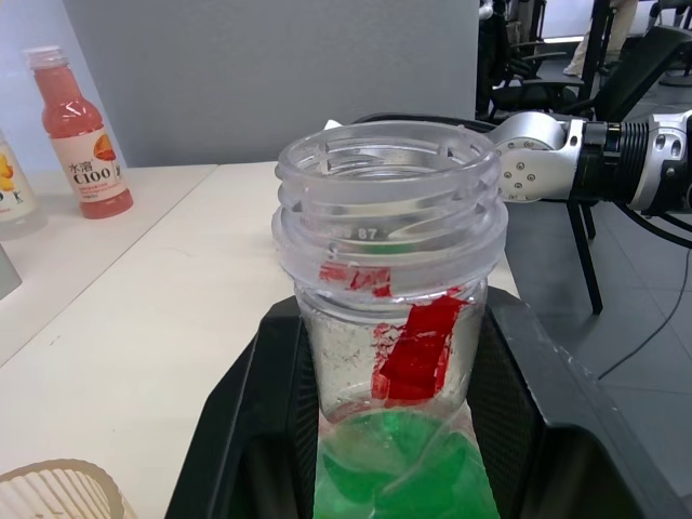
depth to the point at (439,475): 0.09 metres.
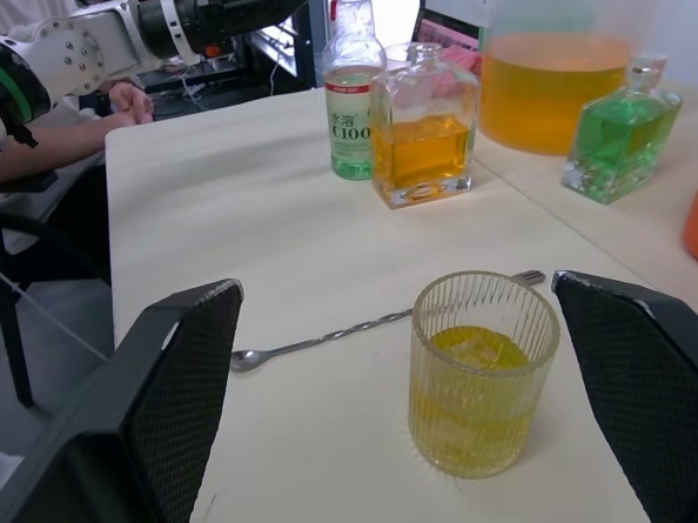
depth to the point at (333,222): 0.44 metres.
